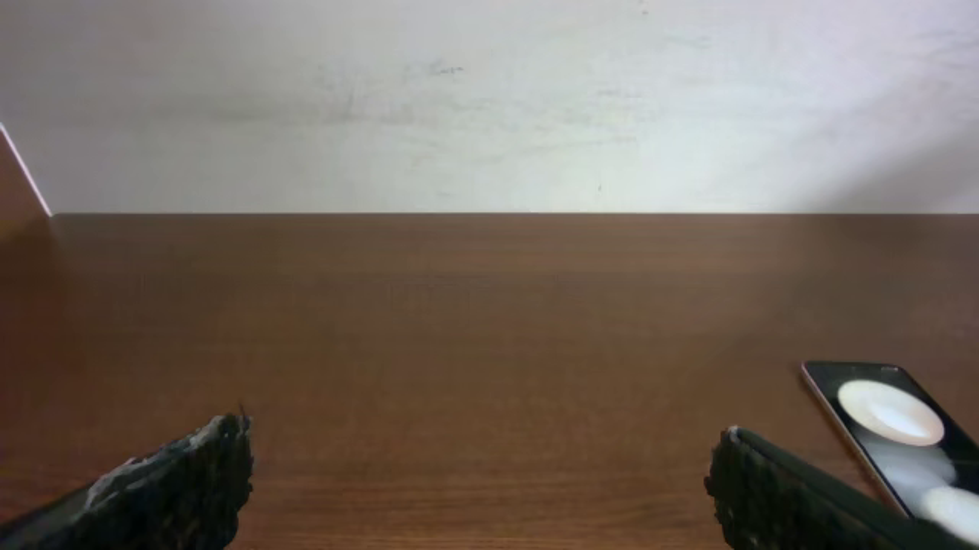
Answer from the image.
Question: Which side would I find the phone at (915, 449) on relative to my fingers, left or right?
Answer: Right!

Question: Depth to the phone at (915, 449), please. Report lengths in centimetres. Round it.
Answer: 30 centimeters or so.

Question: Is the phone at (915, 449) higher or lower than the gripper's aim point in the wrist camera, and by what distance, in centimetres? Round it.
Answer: Roughly 16 centimeters down.

